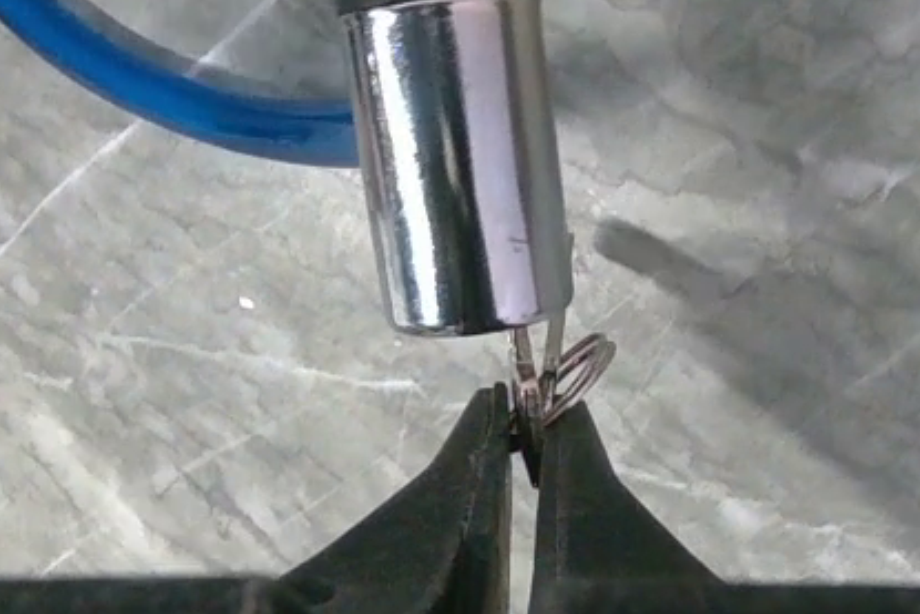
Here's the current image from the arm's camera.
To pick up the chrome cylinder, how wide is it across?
about 0.023 m
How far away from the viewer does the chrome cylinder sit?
about 0.111 m
